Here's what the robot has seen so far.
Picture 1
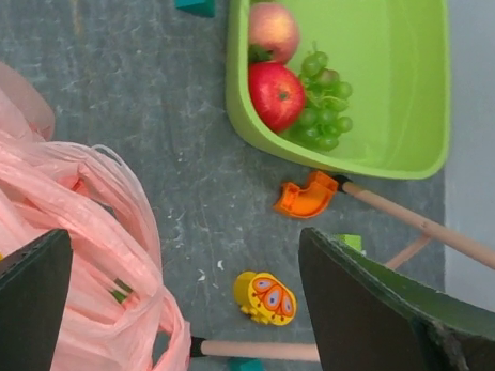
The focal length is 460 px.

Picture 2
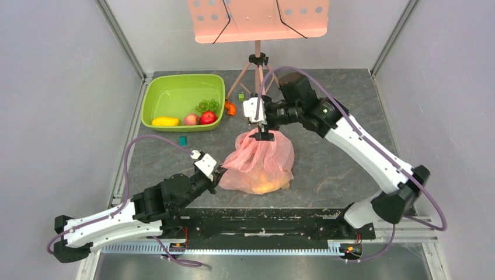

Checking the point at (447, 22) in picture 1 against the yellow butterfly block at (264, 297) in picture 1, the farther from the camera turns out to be the point at (447, 22) in picture 1.
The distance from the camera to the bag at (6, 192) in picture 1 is 0.177 metres.
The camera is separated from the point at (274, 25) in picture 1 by 0.472 metres.
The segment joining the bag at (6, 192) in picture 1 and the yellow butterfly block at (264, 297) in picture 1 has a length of 0.339 metres.
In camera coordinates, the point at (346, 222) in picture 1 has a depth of 0.589 metres.
